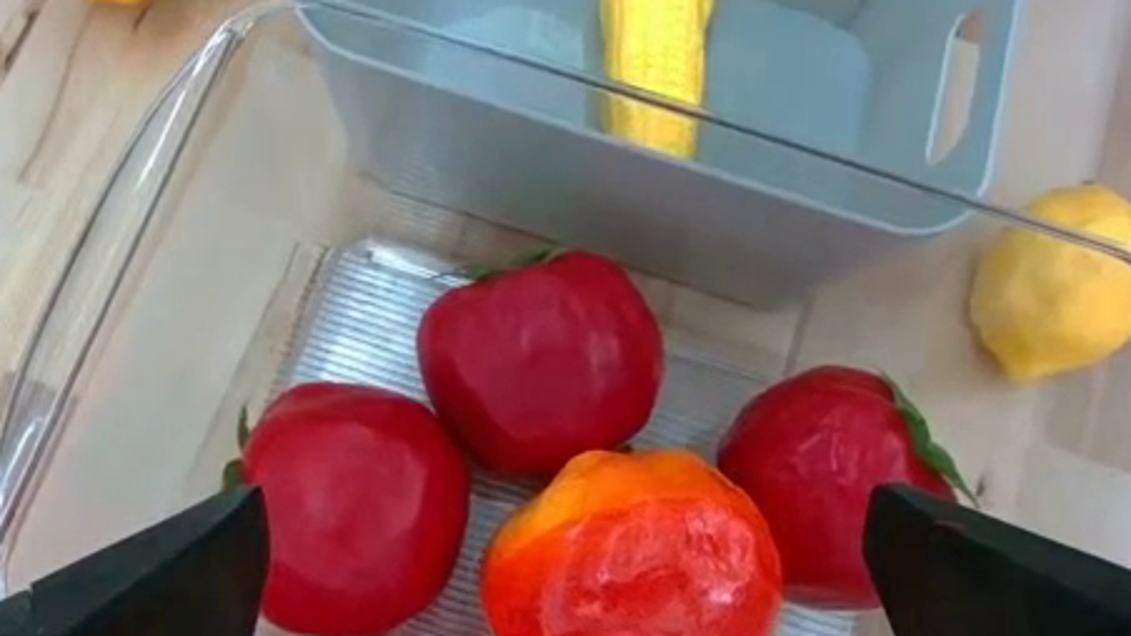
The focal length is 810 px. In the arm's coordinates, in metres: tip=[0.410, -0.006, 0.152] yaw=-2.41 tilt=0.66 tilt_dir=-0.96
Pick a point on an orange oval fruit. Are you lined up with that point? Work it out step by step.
Orange oval fruit: at (631, 562)
Where the gripper would land if lowered vertically: (504, 578)
Error right in the image ≈ 0.028 m
Error up in the image ≈ 0.003 m
Image right, in the arm's axes = (cos(yaw), sin(yaw)) = (cos(-2.41), sin(-2.41)) = (-0.744, -0.668)
Image up, in the arm's axes = (-sin(yaw), cos(yaw)) = (0.668, -0.744)
Move = error right × image right + error up × image up = 0.028 × (-0.744, -0.668) + 0.003 × (0.668, -0.744) = (-0.019, -0.021) m
Goal = tip + move = (0.410, -0.006) + (-0.019, -0.021) = (0.391, -0.027) m
Distance to move = √((-0.019)² + (-0.021)²) = 0.028 m
Lined up (within 0.02 m)? 0.028 ≥ 0.02, so no
